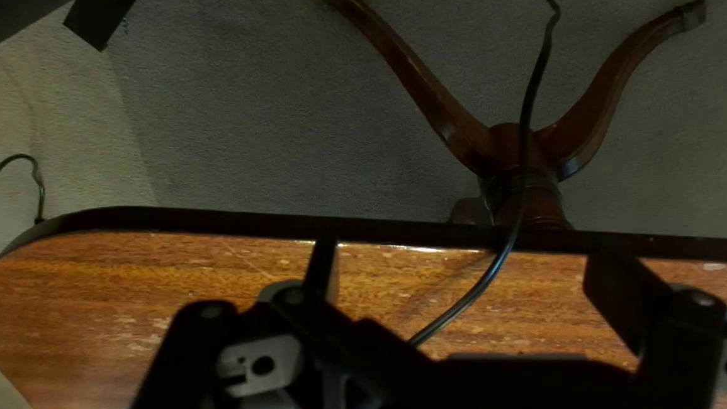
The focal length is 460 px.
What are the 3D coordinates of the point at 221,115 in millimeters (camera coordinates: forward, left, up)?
(1026, 312, 197)

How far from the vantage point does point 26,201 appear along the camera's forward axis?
1.210 metres

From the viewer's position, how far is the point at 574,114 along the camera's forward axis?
0.761 m

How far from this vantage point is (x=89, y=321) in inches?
11.49

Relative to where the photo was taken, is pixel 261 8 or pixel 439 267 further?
pixel 261 8

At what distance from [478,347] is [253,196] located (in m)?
0.943

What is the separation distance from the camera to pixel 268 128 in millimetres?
1044

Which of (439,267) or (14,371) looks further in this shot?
(14,371)

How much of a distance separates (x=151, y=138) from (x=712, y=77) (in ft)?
3.982

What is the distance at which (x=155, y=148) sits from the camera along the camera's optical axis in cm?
108.9

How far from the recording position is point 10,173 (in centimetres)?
115.6

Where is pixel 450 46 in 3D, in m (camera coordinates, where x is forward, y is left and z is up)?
(0.916, -0.173, 0.316)

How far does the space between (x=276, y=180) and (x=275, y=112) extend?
18.5 cm

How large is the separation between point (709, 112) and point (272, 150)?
962 millimetres

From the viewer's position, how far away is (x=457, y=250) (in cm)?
24.1

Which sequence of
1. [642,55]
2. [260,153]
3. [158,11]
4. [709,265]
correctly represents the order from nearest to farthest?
[709,265] < [642,55] < [158,11] < [260,153]

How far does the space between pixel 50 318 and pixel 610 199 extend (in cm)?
116.1

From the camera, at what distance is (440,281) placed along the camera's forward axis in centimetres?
25.6

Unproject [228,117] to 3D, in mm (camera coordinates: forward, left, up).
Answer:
(1030, 298, 192)

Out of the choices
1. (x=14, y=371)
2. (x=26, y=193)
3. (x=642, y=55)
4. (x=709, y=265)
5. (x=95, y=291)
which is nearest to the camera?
(x=709, y=265)

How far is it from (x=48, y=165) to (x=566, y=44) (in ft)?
3.932

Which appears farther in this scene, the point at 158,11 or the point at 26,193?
the point at 26,193

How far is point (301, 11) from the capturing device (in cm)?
88.4
